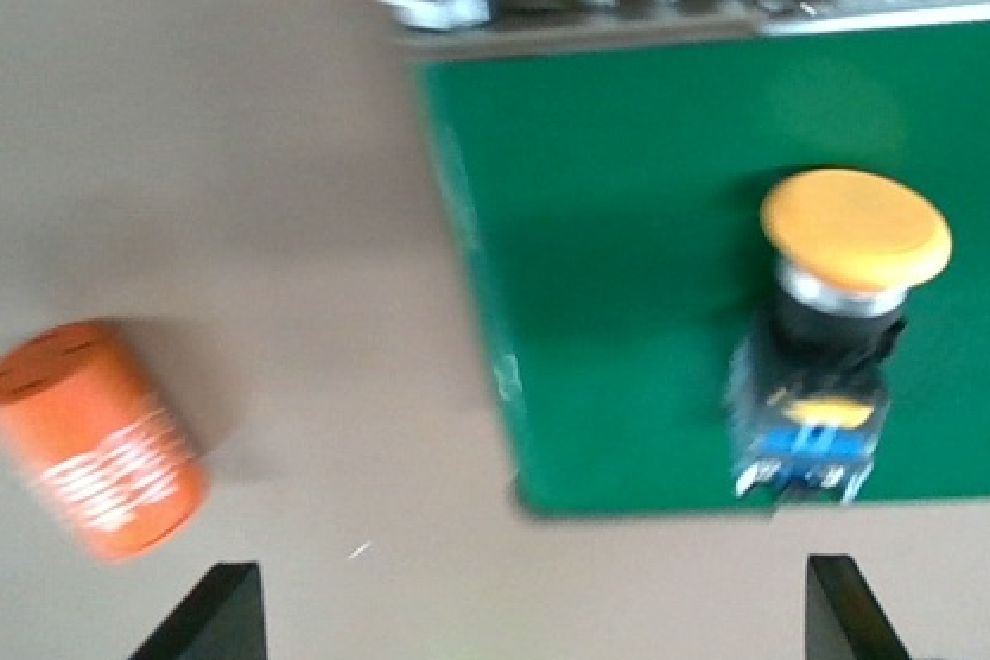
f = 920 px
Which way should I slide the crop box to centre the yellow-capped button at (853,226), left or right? right
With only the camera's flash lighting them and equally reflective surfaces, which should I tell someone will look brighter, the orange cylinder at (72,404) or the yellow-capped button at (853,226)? the yellow-capped button
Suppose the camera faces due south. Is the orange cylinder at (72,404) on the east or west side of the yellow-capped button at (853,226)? east
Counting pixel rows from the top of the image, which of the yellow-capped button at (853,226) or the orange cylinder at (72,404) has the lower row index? the yellow-capped button
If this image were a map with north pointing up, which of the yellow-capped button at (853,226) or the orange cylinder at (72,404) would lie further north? the yellow-capped button
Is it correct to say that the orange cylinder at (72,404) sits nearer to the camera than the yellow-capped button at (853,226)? no
